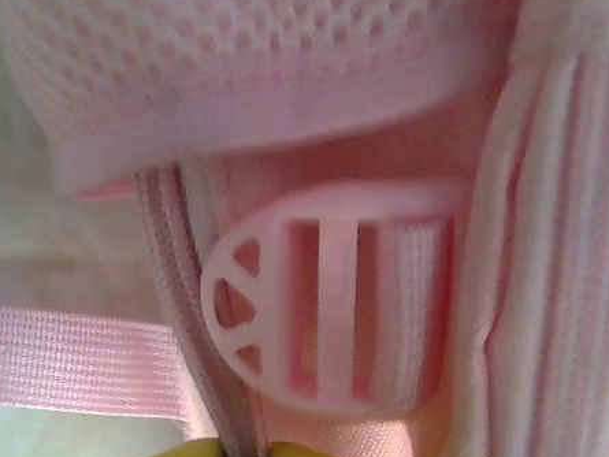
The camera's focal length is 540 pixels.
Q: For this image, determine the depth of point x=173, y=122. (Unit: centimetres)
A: Depth: 7.3 cm.
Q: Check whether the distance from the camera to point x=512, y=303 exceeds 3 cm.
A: yes
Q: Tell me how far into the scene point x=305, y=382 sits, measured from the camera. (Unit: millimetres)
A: About 77 mm.
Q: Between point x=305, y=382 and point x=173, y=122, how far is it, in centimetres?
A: Somewhere around 4.1 cm.
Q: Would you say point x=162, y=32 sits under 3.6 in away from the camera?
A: yes
